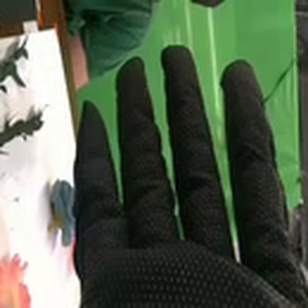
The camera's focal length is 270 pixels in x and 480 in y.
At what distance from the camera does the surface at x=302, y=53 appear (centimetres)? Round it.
Roughly 263 centimetres.
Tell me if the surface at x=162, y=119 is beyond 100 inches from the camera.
no
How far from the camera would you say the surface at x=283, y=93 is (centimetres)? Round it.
It's about 151 centimetres away.
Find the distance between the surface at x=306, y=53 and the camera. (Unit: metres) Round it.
It's about 2.56 metres away.
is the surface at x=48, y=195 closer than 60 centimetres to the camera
yes
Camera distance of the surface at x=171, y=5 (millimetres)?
1410 millimetres or so.
